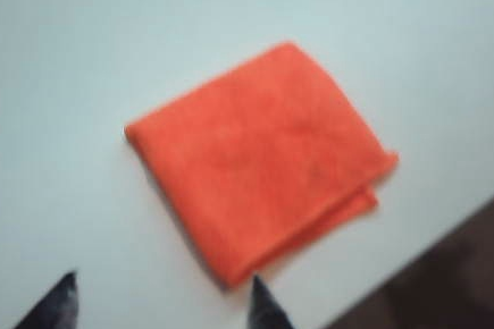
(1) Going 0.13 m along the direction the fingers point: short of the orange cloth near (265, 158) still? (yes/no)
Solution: yes
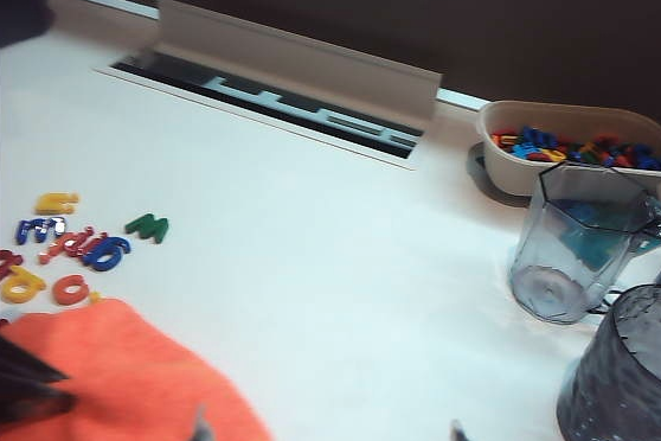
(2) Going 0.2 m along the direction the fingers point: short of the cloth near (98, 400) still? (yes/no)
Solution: no
